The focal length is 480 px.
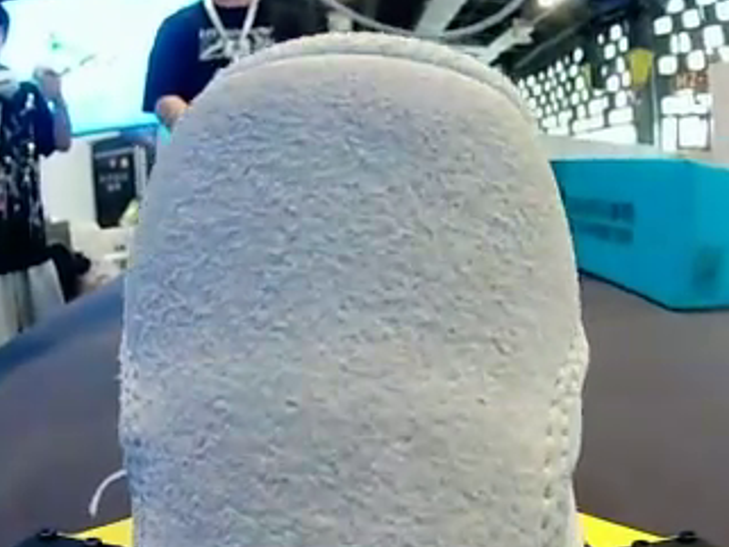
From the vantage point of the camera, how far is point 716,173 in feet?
1.154

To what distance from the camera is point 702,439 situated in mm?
176

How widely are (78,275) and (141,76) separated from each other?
2.376 meters

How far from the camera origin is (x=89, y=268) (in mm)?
3623

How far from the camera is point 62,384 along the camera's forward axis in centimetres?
27.3

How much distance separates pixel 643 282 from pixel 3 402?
1.837ft

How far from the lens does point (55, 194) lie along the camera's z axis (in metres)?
3.509

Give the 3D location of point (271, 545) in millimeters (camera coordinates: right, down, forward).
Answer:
(-10, 27, 42)

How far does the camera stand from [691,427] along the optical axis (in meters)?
0.187

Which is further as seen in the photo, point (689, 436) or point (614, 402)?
point (614, 402)

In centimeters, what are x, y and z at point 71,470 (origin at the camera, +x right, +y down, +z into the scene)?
(-13.5, 8.5, 17.4)

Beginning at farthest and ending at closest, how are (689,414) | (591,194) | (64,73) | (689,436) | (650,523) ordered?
(64,73)
(591,194)
(689,414)
(689,436)
(650,523)

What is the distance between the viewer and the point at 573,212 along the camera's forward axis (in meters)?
0.566

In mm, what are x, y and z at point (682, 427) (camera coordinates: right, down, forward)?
(158, 71, 189)

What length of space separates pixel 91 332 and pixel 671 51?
261.34 inches

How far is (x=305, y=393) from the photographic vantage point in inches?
1.84

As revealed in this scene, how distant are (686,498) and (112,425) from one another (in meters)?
0.272

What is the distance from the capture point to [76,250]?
365.1cm

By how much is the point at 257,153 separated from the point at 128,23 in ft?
6.735

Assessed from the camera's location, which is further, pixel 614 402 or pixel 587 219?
pixel 587 219

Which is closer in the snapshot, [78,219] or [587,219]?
[587,219]

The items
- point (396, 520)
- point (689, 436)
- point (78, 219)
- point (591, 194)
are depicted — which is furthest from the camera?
point (78, 219)

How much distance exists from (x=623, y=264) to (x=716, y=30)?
577.3 centimetres
